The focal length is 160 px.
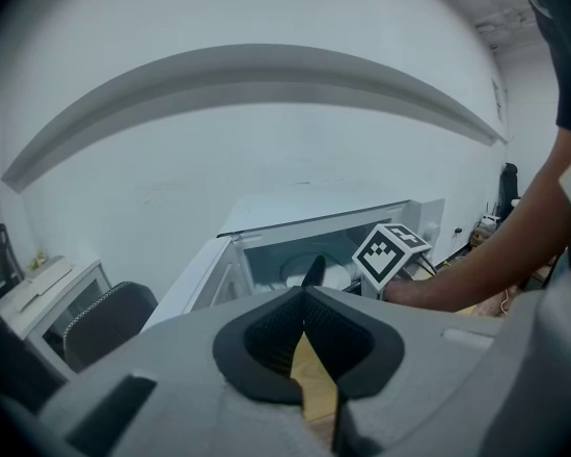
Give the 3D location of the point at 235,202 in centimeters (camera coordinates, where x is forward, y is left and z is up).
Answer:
(63.8, 21.1, 10.8)

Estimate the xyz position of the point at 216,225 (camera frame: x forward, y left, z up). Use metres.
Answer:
(0.660, 0.299, 0.008)

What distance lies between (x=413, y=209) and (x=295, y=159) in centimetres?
49.5

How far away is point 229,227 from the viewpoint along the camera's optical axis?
0.231 meters

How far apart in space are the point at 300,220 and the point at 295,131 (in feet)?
1.690

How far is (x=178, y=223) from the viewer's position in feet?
2.059

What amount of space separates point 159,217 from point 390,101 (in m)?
1.277

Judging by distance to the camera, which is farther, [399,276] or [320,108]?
[320,108]

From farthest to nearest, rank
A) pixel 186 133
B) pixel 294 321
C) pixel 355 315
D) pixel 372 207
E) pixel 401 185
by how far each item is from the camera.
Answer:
pixel 401 185 → pixel 186 133 → pixel 372 207 → pixel 294 321 → pixel 355 315

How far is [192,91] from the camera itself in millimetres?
442

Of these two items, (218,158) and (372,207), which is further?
(218,158)

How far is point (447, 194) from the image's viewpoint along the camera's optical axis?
87.5 centimetres

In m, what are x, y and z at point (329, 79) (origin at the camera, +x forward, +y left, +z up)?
(0.496, -0.180, 0.656)

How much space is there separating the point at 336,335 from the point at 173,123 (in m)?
0.778

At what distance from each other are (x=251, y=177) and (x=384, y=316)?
0.632 meters

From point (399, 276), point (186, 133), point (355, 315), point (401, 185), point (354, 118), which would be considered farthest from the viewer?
point (401, 185)

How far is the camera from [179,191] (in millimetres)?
582

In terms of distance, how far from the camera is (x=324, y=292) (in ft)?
0.320

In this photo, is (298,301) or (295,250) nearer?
(298,301)

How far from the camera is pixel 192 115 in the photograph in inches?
18.99

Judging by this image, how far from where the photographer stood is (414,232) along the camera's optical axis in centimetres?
26.0

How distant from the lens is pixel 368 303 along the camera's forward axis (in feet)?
0.258

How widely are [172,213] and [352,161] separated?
84.3cm
